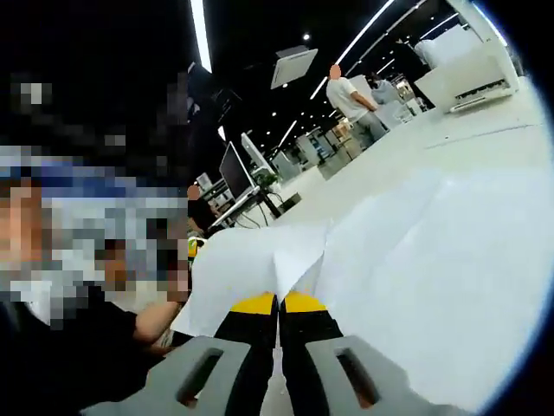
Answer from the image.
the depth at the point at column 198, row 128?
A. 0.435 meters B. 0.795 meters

B

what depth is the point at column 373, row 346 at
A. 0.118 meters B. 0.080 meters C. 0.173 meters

B

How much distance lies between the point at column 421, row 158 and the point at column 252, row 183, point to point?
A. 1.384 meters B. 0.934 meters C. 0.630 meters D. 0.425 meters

C

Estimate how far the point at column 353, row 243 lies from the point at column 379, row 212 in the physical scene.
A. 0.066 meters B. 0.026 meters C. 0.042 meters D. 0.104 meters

A

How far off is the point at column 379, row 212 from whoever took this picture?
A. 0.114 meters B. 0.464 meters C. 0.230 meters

C

